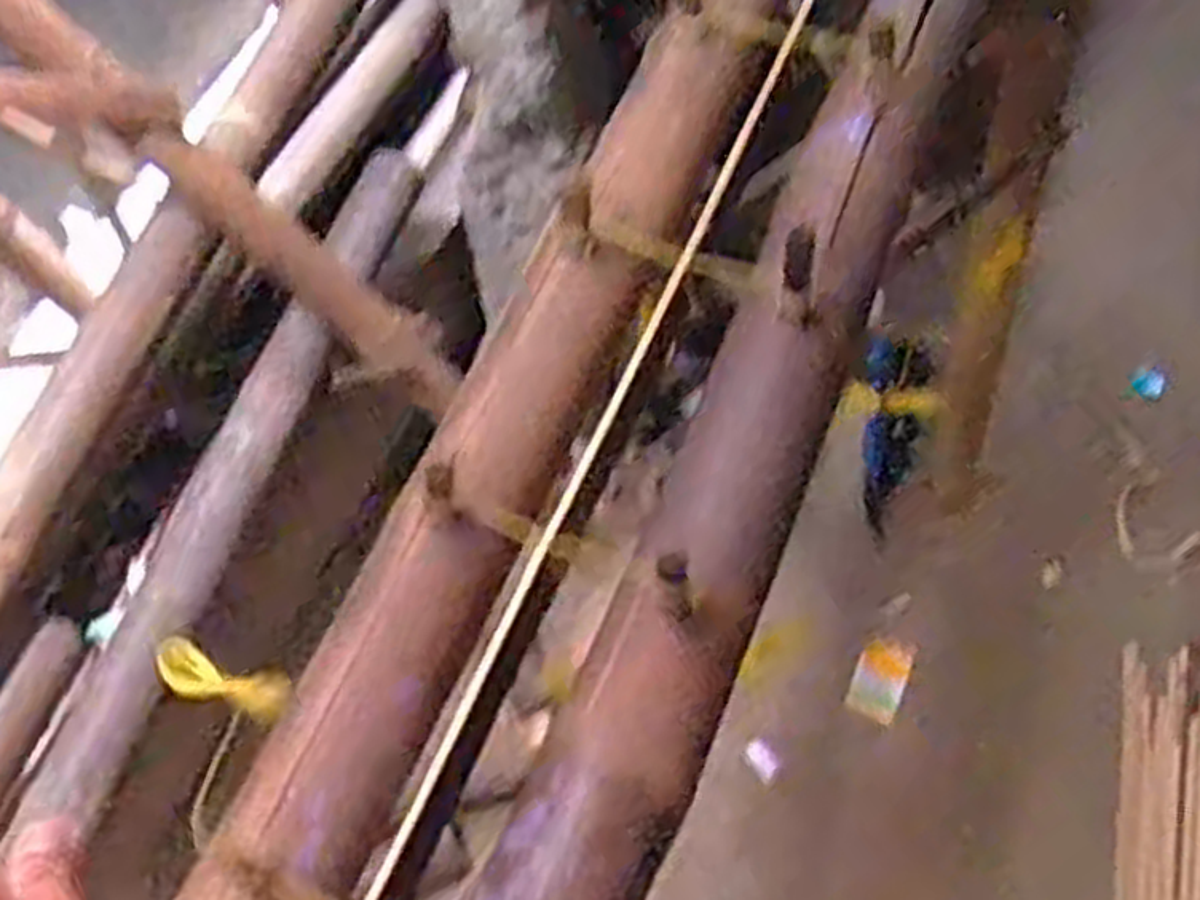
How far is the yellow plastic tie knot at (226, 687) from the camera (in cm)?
80.5
